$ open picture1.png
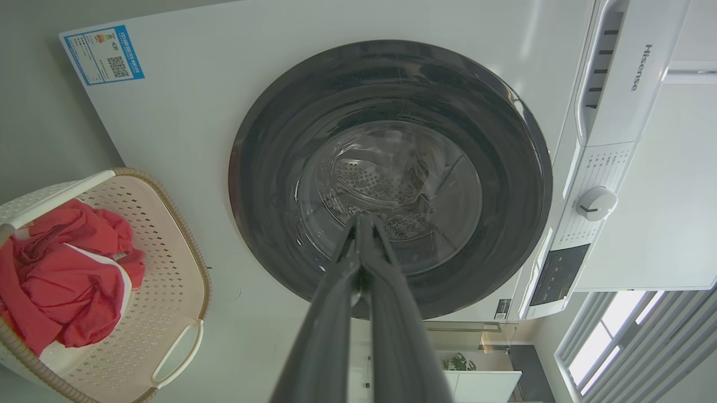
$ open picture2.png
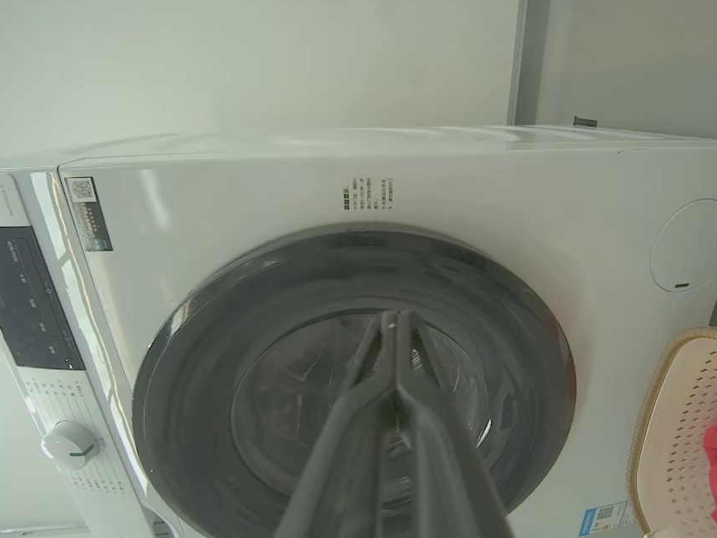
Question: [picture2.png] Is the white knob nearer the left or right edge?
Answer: Left.

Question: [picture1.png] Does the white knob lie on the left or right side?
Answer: Right.

